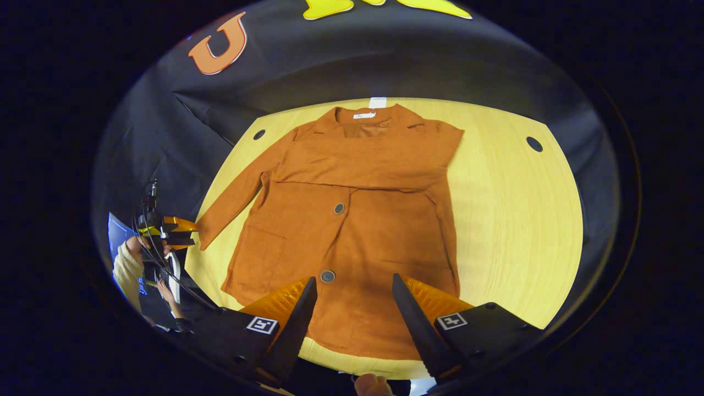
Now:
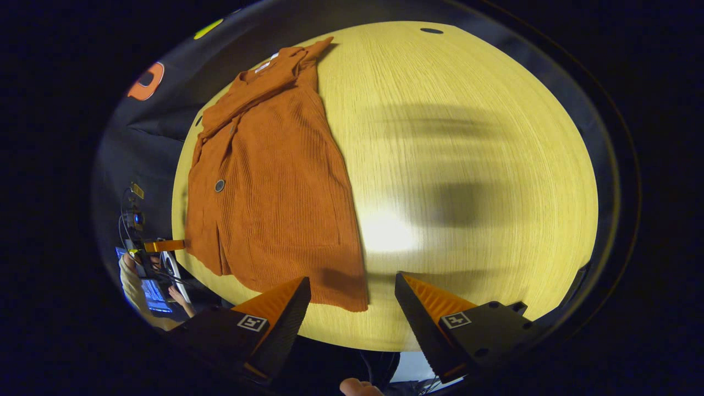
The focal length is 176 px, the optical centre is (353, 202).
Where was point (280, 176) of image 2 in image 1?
hidden
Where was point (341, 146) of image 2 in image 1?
[459, 287]
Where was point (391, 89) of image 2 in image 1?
[501, 244]
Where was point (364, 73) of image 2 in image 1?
[489, 213]
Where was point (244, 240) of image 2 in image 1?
[347, 332]
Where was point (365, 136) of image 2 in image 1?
[475, 283]
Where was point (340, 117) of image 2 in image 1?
[464, 260]
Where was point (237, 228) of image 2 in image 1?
[339, 321]
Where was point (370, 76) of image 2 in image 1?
[492, 220]
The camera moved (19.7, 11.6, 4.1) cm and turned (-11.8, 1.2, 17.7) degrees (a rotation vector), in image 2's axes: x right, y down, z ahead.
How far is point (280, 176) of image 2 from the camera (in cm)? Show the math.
Same point in image 1: hidden, so can't triangulate
Depth by eye ≈ 19.7 cm
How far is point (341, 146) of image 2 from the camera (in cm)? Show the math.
Same point in image 1: (459, 287)
Lens distortion: too large to triangulate
Depth by eye ≈ 18.3 cm
